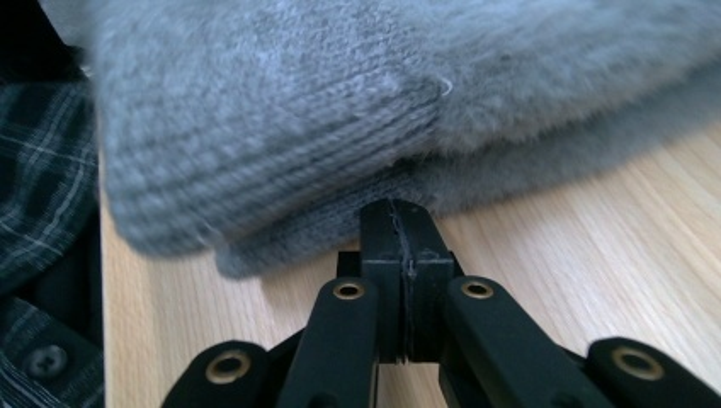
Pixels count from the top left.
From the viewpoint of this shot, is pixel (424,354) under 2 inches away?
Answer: No.
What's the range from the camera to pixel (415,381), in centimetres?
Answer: 9.4 centimetres from the camera.
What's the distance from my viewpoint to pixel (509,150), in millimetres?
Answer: That's 116 millimetres.
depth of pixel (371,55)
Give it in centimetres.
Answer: Depth: 7.9 centimetres.
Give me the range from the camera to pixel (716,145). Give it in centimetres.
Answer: Looks like 12.2 centimetres.
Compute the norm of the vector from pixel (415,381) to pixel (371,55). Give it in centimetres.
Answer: Roughly 8.0 centimetres in a straight line.
